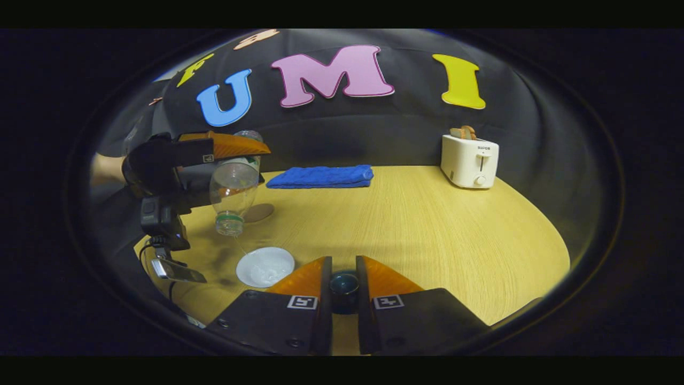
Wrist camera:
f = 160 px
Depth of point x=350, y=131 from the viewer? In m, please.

~0.505 m

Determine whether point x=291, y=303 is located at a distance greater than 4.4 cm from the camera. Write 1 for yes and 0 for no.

1

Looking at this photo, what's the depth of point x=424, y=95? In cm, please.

~34.4 cm

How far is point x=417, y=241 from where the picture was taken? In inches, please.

~9.1 in

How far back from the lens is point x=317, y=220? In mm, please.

~324 mm

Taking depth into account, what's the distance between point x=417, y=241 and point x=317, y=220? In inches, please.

~7.7 in

